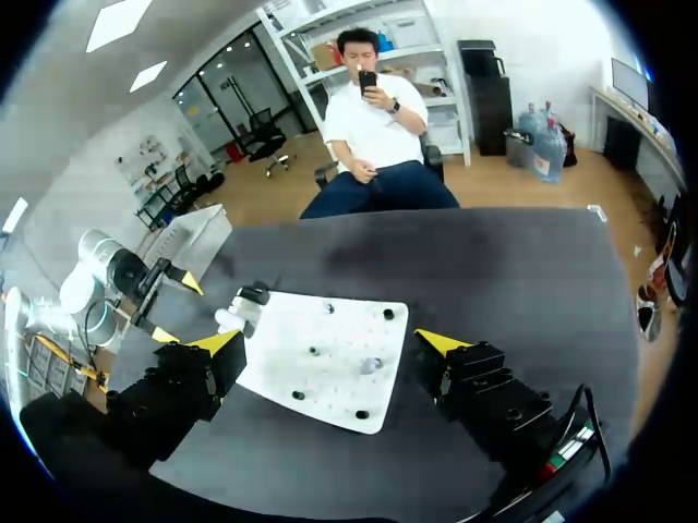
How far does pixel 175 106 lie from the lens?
136.21 inches

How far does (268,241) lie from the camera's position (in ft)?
1.594

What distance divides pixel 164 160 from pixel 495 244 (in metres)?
5.374

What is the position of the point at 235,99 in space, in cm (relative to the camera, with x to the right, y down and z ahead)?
(-191.6, -293.2, 335.6)

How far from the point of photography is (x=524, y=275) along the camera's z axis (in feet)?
0.737

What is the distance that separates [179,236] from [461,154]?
2.126 m

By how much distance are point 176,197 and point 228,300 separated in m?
3.658

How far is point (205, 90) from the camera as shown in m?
3.195

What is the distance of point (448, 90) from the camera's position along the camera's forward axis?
1283 millimetres

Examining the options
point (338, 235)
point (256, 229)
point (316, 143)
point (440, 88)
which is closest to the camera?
point (338, 235)

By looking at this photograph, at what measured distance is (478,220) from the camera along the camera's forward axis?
1.014ft

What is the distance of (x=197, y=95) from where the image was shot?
3.302 metres

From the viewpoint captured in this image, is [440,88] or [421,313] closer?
[421,313]

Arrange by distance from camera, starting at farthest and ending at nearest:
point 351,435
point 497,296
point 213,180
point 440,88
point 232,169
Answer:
point 232,169, point 213,180, point 440,88, point 497,296, point 351,435

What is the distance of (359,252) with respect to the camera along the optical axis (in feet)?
1.190

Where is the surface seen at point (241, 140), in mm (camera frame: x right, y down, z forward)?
(-1947, -2353, 4068)

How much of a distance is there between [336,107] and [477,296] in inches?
43.70

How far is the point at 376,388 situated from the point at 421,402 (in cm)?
5.1

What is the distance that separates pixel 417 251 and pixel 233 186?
3.663 m

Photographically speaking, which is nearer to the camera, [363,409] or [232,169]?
[363,409]

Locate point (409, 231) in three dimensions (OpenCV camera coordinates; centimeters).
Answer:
(11.5, -3.5, 35.1)

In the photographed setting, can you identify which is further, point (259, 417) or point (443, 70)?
point (443, 70)

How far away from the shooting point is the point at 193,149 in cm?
415.9
